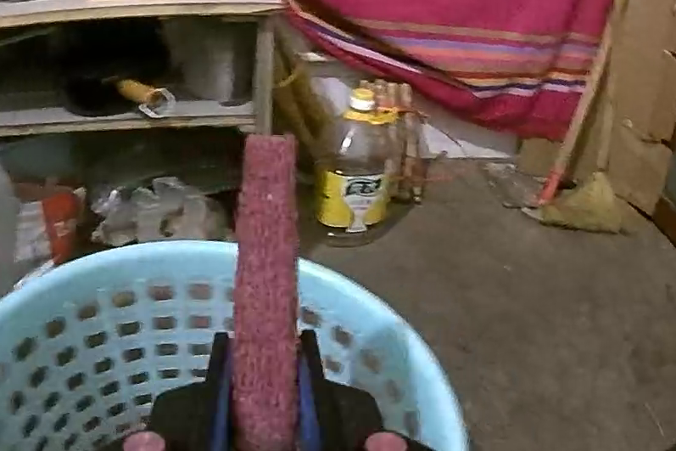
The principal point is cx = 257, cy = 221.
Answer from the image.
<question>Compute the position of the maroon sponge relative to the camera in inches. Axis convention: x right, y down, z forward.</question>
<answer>(0.1, 0.0, 5.0)</answer>
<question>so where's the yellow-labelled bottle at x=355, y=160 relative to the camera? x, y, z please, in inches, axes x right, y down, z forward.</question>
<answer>(7.6, -4.0, 41.7)</answer>
